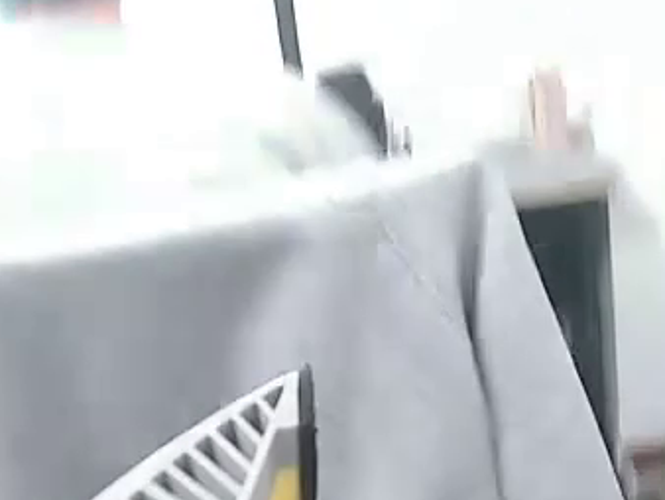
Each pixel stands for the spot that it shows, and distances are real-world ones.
### What distance is there between point x=258, y=36 and point x=83, y=487? Answer in a sentence.
Measured in 3D, the distance from point x=258, y=36 to point x=83, y=487 is 1.92 meters.

### Give me the range from the camera to point x=176, y=341. Tell me briefly.
Point x=176, y=341 is at a depth of 0.49 meters.

### How far is point x=357, y=323 away from point x=176, y=341? Tell me briefly.
Going straight from point x=357, y=323 to point x=176, y=341 covers 0.10 meters.

### If you measured from the camera, would point x=83, y=487 or point x=628, y=306 be closer? Answer in a sentence.
Comparing point x=83, y=487 with point x=628, y=306, the nearer to the camera is point x=83, y=487.

### depth check: point x=357, y=323 vs point x=209, y=2, which is farther
Answer in a sentence.
Ranking point x=357, y=323 and point x=209, y=2 by depth, the farther comes out as point x=209, y=2.

